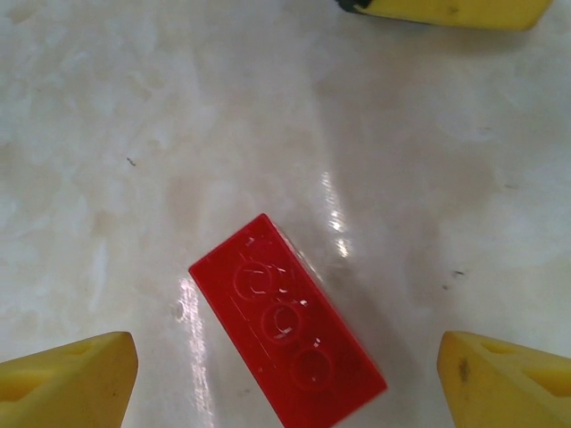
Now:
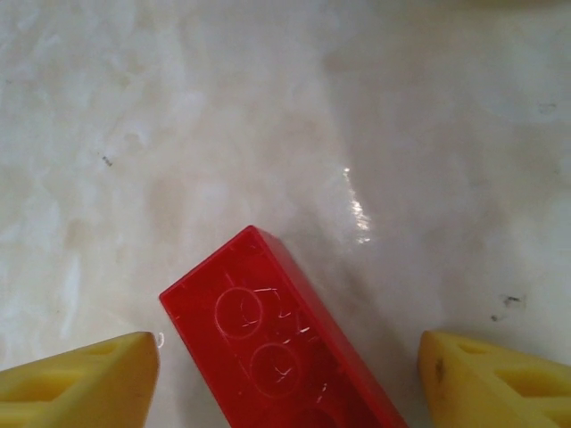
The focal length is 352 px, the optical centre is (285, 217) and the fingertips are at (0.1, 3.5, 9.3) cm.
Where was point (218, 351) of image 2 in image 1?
[236, 311]
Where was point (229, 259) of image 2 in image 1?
[245, 240]
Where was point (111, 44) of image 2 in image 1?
[134, 62]
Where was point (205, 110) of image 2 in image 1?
[217, 122]
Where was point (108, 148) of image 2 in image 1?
[131, 151]
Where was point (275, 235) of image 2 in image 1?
[278, 224]
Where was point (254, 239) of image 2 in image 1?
[266, 224]
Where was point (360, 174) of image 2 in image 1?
[345, 178]
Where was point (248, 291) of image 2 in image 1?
[261, 264]
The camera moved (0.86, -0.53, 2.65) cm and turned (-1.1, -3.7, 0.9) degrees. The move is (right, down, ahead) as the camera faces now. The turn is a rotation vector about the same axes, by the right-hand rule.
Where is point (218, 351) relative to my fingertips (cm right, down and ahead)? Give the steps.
In image 1: (236, 311)
Lens distortion: small
Without the rotation = (236, 311) rotated by (1.1, 3.7, -0.9) degrees = (261, 304)
Parallax in y = 304 - 351 = -47 px
Pixels from centre = 304 - 217 = 87 px
Depth = (focal length × move down - pixels from centre × move ahead) / parallax = (352 × (-0.53) - 87 × 2.65) / (-47) = (-186.56 - 230.55) / (-47) = -417.11 / (-47) = 8.9 cm
Right of the camera = (x - centre x) × depth / focal length = (218 - 285) × 8.9 / 352 = -1.7 cm
Down from the camera = (y - centre y) × depth / focal length = (351 - 217) × 8.9 / 352 = 3.4 cm
From the fingertips = (right, down, depth) - fingertips = (-1.7, 3.4, 8.9) - (0.1, 3.5, 9.3) = (-1.8, -0.1, -0.4) cm
Between the fingers? yes
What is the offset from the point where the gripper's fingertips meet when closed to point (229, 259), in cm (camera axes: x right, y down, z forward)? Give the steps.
In image 1: (245, 240)
Lens distortion: small
Without the rotation = (245, 240) rotated by (1.1, 3.7, -0.9) degrees = (268, 234)
Parallax in x = 268 - 229 = 39 px
Pixels from centre = 268 - 285 = -17 px
Depth = (focal length × move right - pixels from centre × move ahead) / parallax = (352 × 0.86 - (-17) × 2.65) / 39 = (302.72 - (-45.05)) / 39 = 347.77 / 39 = 8.9 cm
Right of the camera = (x - centre x) × depth / focal length = (229 - 285) × 8.9 / 352 = -1.4 cm
Down from the camera = (y - centre y) × depth / focal length = (259 - 217) × 8.9 / 352 = 1.1 cm
From the fingertips = (right, down, depth) - fingertips = (-1.4, 1.1, 8.9) - (0.1, 3.5, 9.3) = (-1.5, -2.4, -0.4) cm
Between the fingers? no
